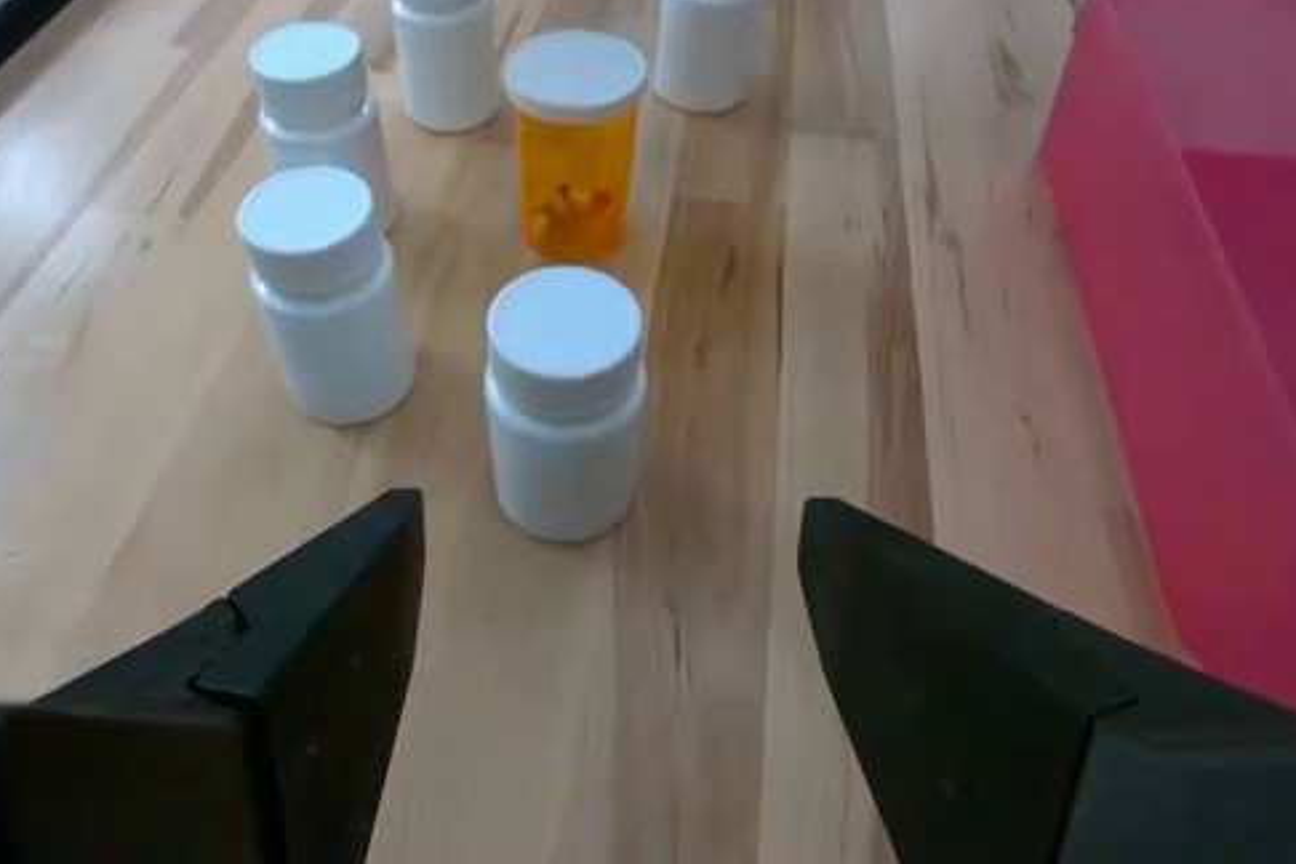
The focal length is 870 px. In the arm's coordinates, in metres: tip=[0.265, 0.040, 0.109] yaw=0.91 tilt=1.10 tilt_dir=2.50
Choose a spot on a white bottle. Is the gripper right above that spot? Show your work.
White bottle: at (569, 380)
Where the gripper would land: (610, 824)
Gap right in the image ≈ -0.008 m
Gap up in the image ≈ 0.069 m
Image right, in the arm's axes = (cos(yaw), sin(yaw)) = (cos(0.91), sin(0.91)) = (0.614, 0.790)
Image up, in the arm's axes = (-sin(yaw), cos(yaw)) = (-0.790, 0.614)
Move = gap right · image right + gap up · image up = -0.008 · (0.614, 0.790) + 0.069 · (-0.790, 0.614) = (-0.059, 0.036) m
New position = tip + move = (0.265, 0.040) + (-0.059, 0.036) = (0.206, 0.076) m
Length of the move = √((-0.059)² + 0.036²) = 0.069 m
Lined up (within 0.02 m)? 0.069 ≥ 0.02, so no
